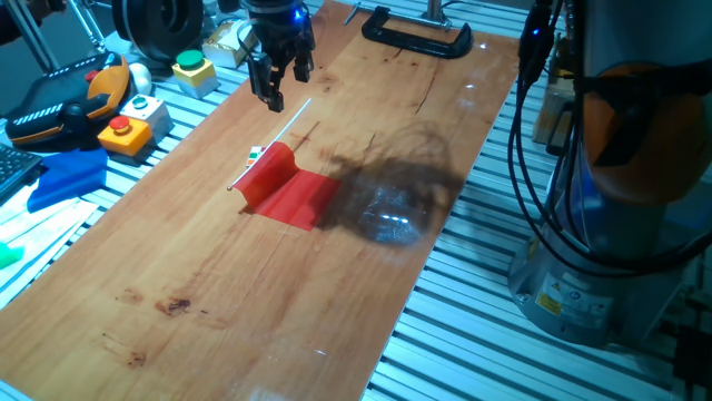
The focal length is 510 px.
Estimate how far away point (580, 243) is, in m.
0.668
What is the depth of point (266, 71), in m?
0.736
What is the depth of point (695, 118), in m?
0.464
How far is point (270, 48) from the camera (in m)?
0.737
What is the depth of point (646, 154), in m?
0.481
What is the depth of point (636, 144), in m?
0.483
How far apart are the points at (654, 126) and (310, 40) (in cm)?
53.0
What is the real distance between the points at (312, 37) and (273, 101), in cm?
12.9
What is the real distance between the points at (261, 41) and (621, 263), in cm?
57.1
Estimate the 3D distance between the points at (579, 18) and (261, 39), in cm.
42.5
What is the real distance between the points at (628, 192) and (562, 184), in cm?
20.6
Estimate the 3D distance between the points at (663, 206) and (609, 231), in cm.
15.6
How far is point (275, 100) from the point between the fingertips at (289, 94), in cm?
5.4
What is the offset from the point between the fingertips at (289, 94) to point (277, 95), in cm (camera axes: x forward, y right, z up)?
-5.5, -1.2, -1.3
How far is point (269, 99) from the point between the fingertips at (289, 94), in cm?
6.0
